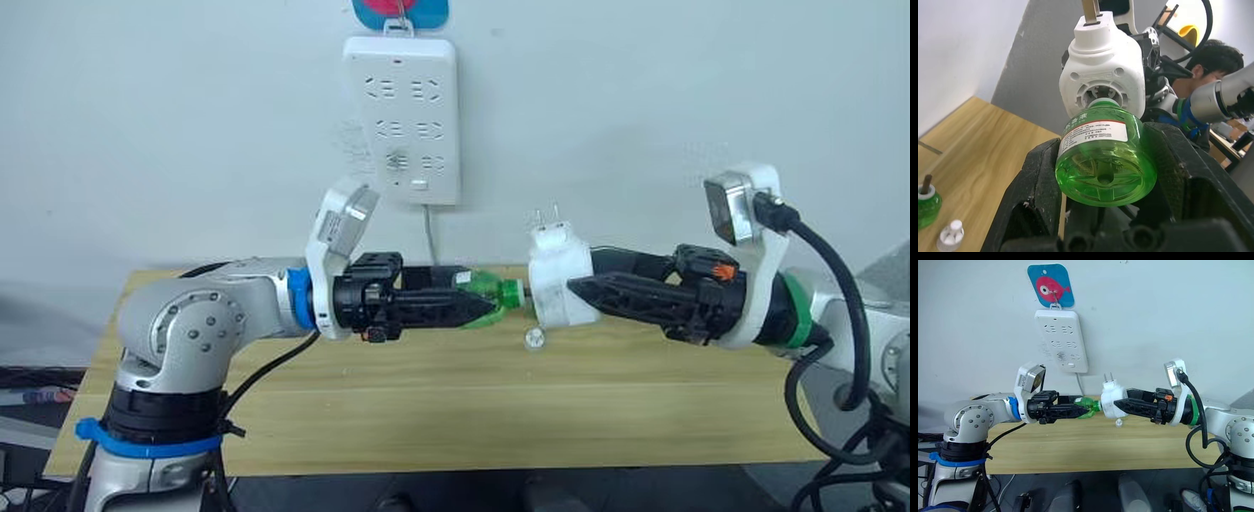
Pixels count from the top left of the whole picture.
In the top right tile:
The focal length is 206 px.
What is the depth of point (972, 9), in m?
0.286
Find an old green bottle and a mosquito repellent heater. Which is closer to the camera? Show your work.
Old green bottle: at (927, 199), depth ≈ 22.2 cm
Mosquito repellent heater: at (1102, 78), depth ≈ 11.9 cm
Depths: 11.9 < 22.2
Answer: mosquito repellent heater
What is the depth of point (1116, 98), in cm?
12.9
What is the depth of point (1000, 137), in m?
0.395
